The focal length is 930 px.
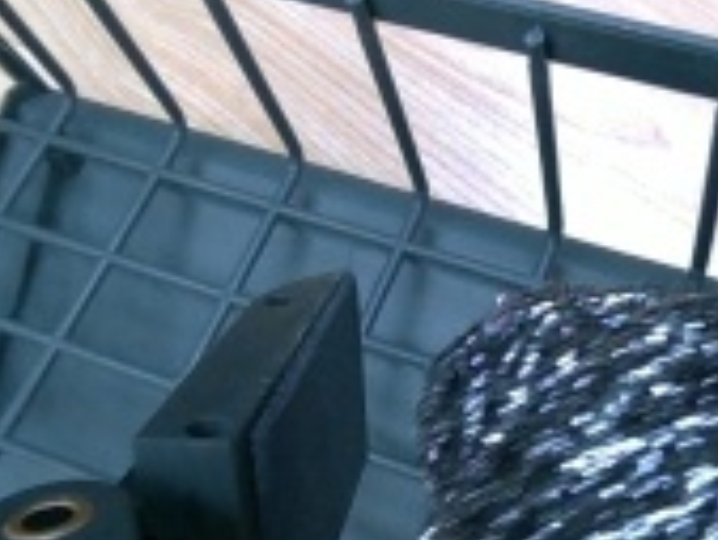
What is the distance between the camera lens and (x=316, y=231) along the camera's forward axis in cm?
19.2

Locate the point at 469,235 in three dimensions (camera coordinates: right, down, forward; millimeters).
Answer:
(23, -7, 188)

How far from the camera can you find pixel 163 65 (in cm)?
27.3

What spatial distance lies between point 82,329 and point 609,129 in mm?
131

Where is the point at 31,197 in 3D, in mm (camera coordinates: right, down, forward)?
(-67, -15, 214)

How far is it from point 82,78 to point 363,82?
8.0 cm

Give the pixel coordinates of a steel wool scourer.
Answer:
(647, 503)

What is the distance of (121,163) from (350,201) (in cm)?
4.9

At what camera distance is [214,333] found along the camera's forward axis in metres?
0.19

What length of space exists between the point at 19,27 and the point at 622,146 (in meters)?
0.13

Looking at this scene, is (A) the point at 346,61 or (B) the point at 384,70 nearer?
(B) the point at 384,70

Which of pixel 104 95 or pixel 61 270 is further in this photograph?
pixel 104 95

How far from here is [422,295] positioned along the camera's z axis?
0.19 metres

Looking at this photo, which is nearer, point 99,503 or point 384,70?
point 99,503

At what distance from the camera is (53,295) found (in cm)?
20.7

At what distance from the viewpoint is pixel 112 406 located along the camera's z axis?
199 millimetres

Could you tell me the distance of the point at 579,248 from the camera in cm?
18.8

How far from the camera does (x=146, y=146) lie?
0.21 m
